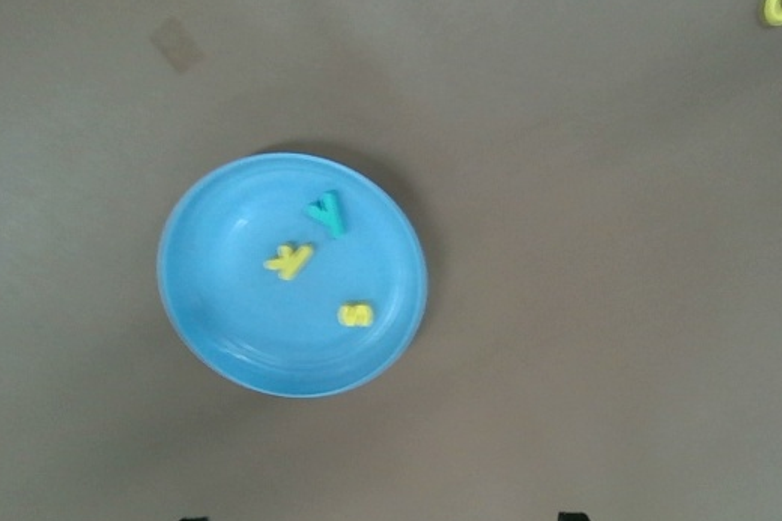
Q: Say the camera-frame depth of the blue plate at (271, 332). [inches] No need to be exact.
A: about 19 inches
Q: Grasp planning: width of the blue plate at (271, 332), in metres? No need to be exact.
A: about 0.20 metres
